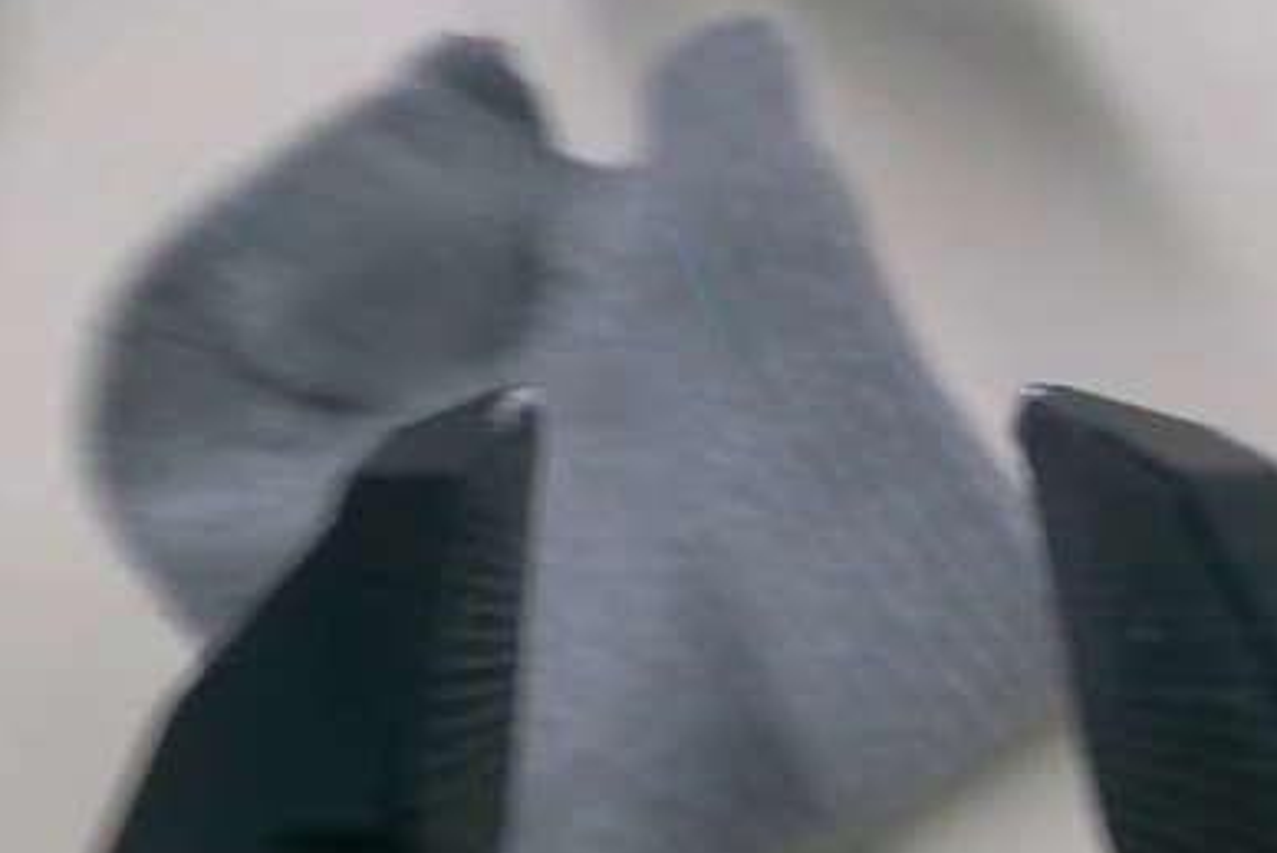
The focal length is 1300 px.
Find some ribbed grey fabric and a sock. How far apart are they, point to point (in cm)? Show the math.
Ribbed grey fabric: pixel (791, 597), depth ≈ 13.0 cm
Sock: pixel (353, 291), depth ≈ 15.8 cm
Offset in the image plane ≈ 6.0 cm
Depth offset = 15.8 - 13.0 = 2.8 cm
Total distance = √(offset in the image plane² + depth offset²) = √(6.0² + 2.8²) = 6.6 cm
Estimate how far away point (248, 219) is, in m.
0.164
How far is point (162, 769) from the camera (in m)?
0.062
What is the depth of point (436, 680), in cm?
6.5
